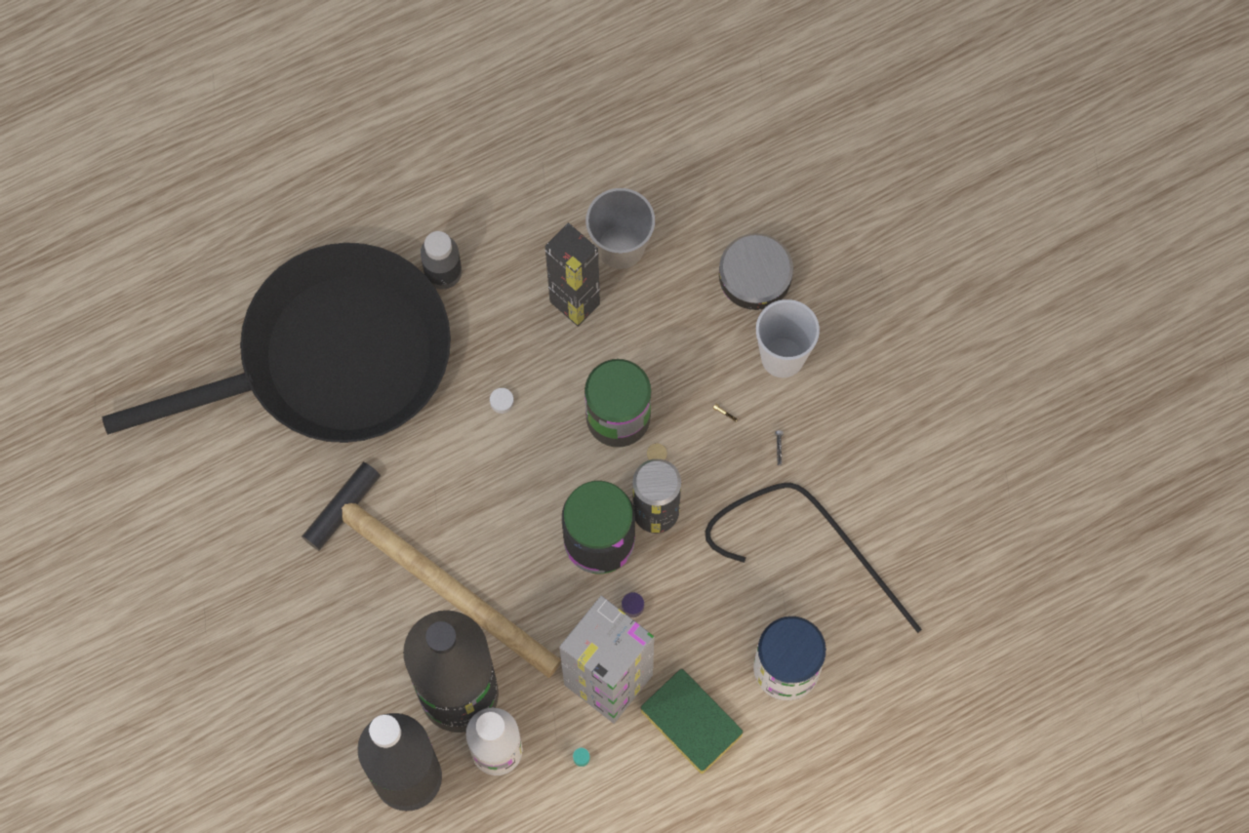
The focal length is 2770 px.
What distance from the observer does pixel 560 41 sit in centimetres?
330.2

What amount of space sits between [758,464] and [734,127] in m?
0.41

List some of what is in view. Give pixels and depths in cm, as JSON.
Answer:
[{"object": "box", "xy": [607, 659], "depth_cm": 287.2}, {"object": "sponge", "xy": [691, 721], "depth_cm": 304.5}]

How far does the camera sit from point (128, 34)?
3.31 metres

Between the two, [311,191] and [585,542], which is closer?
[585,542]

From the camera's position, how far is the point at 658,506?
301.0 centimetres

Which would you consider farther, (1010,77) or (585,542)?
(1010,77)

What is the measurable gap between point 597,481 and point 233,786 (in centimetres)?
52.6

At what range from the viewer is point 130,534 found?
10.276ft

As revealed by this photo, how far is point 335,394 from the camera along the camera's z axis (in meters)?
3.17

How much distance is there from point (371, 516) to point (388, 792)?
34.9 cm

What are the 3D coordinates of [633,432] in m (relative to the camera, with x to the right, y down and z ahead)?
(0.010, 0.018, 3.113)

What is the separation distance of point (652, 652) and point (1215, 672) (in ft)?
2.12

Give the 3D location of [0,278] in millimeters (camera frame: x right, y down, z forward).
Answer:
(-726, -161, 3219)

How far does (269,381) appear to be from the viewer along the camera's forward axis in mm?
3172

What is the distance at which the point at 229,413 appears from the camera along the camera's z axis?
317.2 cm

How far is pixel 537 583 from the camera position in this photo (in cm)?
311.5
